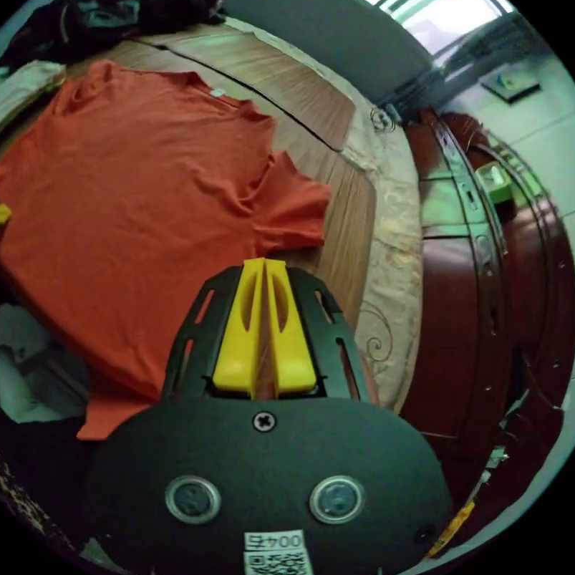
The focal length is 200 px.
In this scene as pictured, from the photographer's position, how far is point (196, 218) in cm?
28.7

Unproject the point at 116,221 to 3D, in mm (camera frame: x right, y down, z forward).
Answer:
(-255, -94, 218)

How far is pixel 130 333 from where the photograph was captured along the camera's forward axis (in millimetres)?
216

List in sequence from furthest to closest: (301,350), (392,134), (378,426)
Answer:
(392,134)
(301,350)
(378,426)

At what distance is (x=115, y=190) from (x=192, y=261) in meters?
0.182

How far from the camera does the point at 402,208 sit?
0.591 meters

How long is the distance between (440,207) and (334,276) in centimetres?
54.4

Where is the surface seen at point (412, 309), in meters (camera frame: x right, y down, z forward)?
(0.329, 0.063, 0.470)

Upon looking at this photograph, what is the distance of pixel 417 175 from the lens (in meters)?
0.692

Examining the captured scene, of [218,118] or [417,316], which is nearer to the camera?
[218,118]

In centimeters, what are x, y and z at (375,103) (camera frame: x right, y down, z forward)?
(64.8, -123.0, 93.0)

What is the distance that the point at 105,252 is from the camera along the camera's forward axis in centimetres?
20.7

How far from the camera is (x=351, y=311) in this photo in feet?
1.417

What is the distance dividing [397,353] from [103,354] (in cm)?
56.0

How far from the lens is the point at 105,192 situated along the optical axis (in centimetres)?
20.8

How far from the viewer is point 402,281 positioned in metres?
0.493

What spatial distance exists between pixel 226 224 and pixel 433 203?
2.437 ft

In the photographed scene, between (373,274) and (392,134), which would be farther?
(392,134)

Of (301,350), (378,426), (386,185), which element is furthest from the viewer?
(386,185)

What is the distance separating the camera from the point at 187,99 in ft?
0.962

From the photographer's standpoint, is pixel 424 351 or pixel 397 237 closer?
pixel 424 351

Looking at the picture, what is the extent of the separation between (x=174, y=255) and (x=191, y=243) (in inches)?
1.28

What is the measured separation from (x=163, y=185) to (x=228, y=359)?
330 mm
